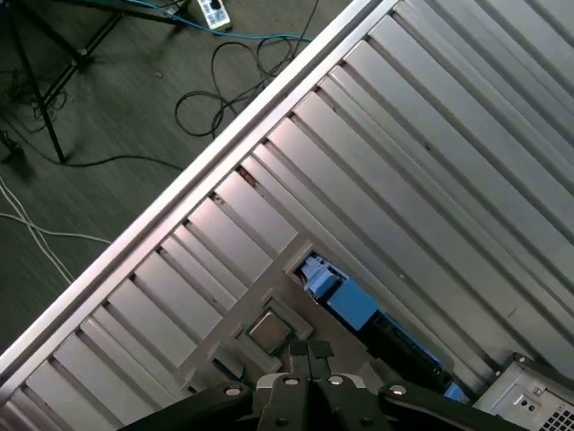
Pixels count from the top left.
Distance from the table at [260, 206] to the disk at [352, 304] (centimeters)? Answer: About 18.7 cm
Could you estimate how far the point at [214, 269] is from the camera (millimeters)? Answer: About 376 mm
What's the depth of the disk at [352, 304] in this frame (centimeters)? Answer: About 21.8 cm
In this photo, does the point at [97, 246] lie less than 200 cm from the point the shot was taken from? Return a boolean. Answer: True
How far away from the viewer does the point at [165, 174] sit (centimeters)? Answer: About 122.1 cm
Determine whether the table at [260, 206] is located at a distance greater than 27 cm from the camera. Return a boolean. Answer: True
